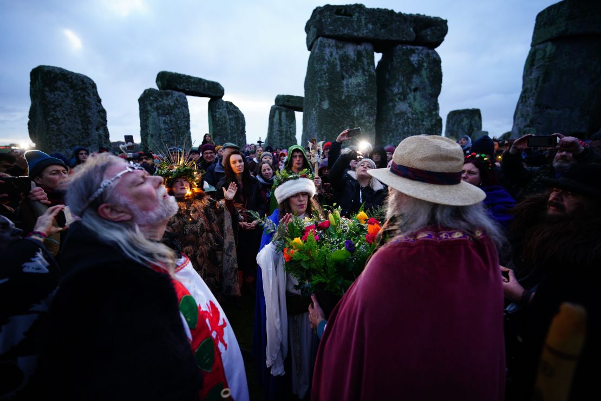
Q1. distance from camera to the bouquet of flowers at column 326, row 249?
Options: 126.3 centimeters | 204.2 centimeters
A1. 126.3 centimeters

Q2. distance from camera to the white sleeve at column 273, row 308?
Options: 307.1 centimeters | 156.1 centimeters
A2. 156.1 centimeters

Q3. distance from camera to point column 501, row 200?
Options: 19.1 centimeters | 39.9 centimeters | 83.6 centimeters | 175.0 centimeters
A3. 175.0 centimeters

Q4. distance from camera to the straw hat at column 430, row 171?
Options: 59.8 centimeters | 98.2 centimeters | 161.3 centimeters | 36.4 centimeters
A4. 98.2 centimeters

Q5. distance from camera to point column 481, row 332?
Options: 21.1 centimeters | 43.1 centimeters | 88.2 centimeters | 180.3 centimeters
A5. 88.2 centimeters

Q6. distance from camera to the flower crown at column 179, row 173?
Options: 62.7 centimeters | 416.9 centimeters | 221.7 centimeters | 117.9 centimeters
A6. 221.7 centimeters

